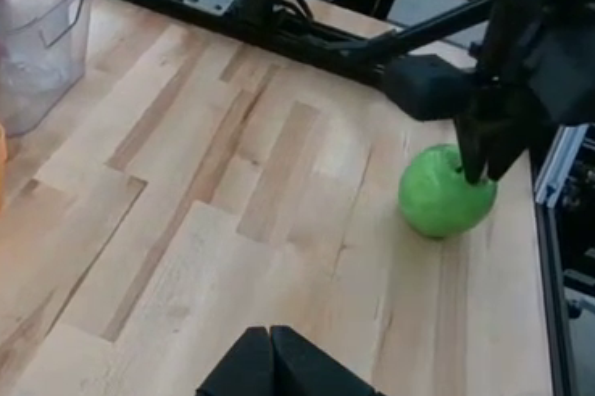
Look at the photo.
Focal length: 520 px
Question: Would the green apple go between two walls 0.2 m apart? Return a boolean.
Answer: true

